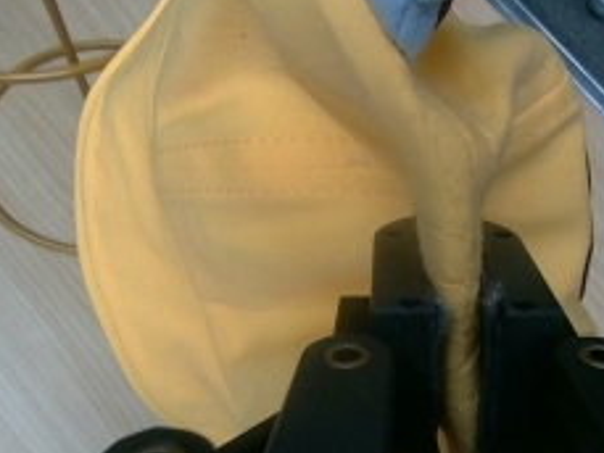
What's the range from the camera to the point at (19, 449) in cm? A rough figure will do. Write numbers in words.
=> thirty-three centimetres
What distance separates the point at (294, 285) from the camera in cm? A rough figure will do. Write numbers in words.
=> fifteen centimetres
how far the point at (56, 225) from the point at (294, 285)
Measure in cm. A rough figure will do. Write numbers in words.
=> twenty-eight centimetres
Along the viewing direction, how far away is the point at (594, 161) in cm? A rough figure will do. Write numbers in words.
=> forty-three centimetres
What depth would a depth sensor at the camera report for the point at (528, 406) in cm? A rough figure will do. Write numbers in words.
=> eight centimetres
